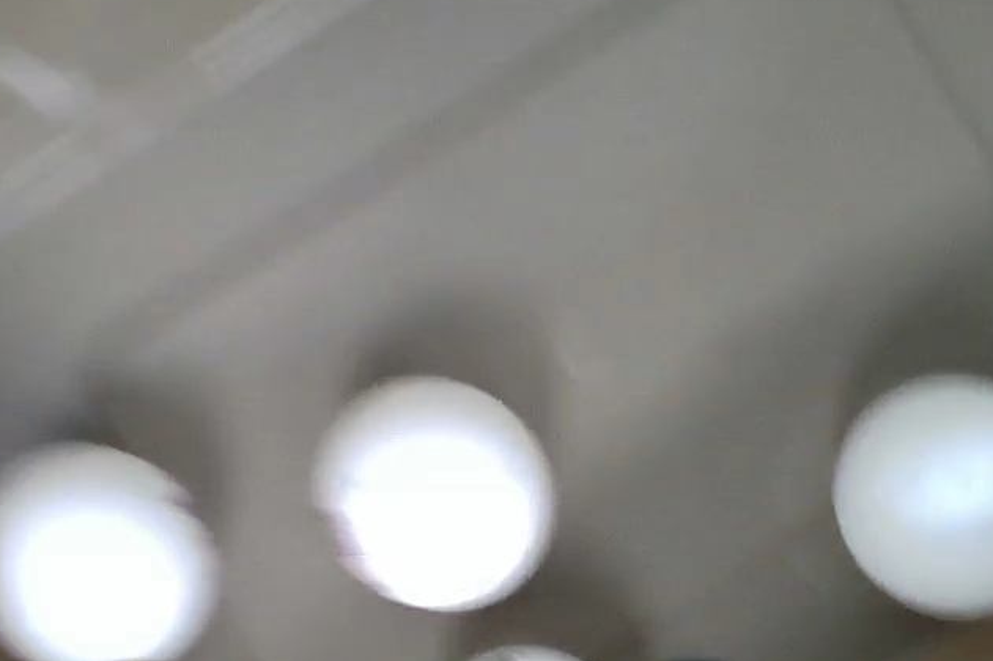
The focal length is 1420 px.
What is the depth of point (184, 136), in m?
0.279
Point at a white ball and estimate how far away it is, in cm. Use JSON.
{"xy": [954, 480], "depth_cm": 25.4}
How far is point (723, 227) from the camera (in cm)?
28.8
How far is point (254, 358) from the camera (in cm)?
28.5
